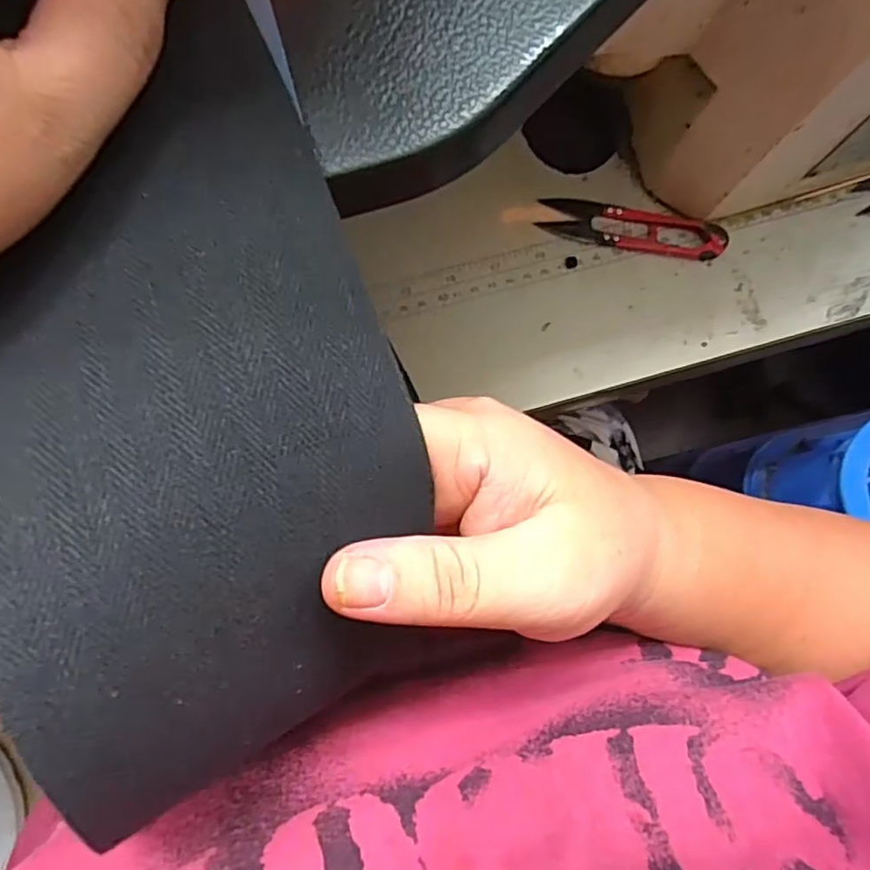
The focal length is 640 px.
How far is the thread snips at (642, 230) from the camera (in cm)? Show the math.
Edges: (540, 218), (725, 250)
Physical span ≈ 10.3 cm
Apparent span = √((725 - 540)² + (250 - 218)²) = 188 px
Distance = focal length · physical span / apparent span = 640 · 10.3 / 188 = 35.1 cm
